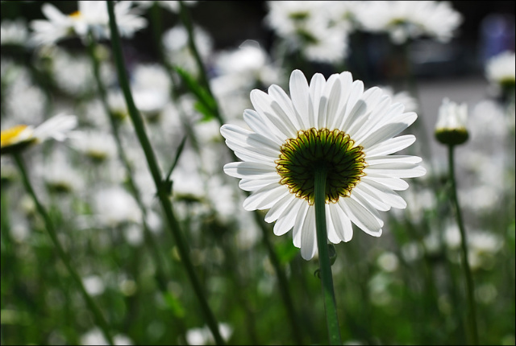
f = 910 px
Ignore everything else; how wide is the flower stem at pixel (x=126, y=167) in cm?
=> 0.3 centimeters
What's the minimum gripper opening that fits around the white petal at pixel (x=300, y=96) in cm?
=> 0.4 centimeters
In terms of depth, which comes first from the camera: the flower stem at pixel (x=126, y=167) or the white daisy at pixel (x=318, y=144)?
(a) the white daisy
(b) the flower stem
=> a
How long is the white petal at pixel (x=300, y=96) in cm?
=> 1.3 centimeters
